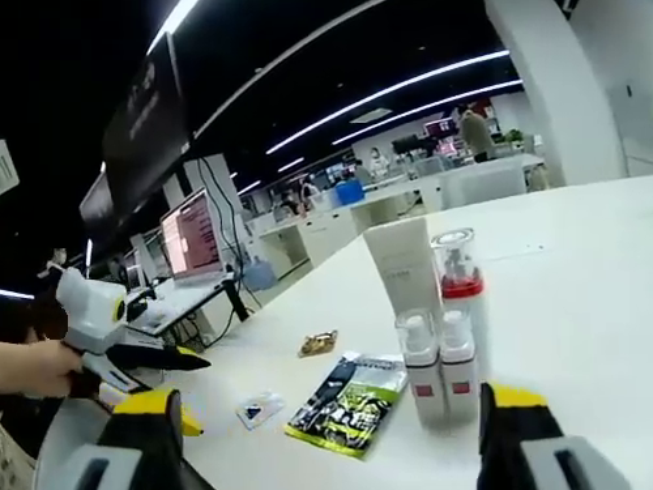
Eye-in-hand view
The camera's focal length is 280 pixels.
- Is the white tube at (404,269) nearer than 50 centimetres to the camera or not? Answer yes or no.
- yes
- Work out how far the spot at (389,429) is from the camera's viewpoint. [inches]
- 8.9 inches.
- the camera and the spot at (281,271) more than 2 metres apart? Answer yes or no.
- yes
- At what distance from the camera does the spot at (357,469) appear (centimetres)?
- It's roughly 18.9 centimetres from the lens.
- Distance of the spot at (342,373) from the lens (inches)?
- Its depth is about 13.5 inches.
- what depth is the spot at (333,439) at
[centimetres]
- About 23.5 centimetres from the camera.
